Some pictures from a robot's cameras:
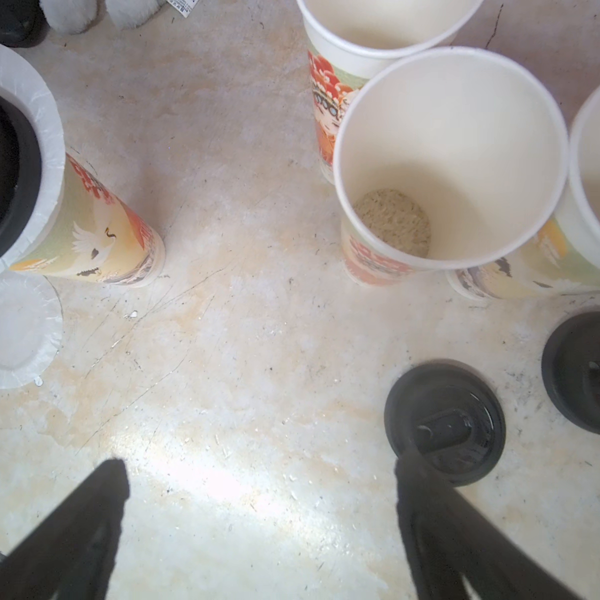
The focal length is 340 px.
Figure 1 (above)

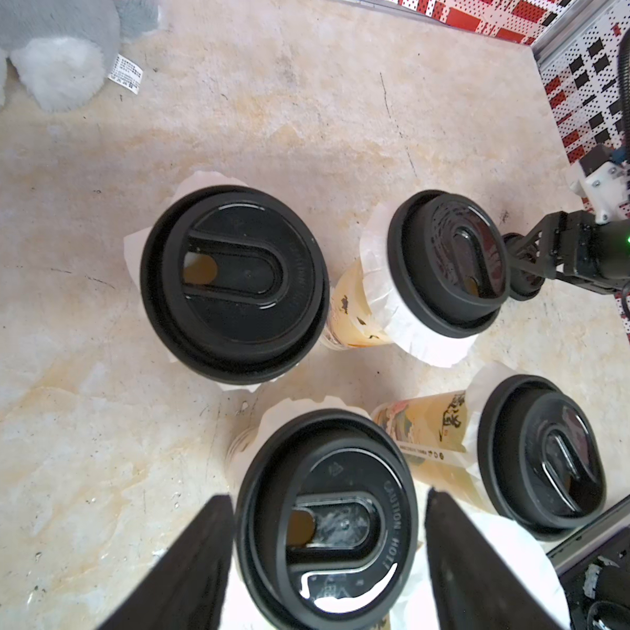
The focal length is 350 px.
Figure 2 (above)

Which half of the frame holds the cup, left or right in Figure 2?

right

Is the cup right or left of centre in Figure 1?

right

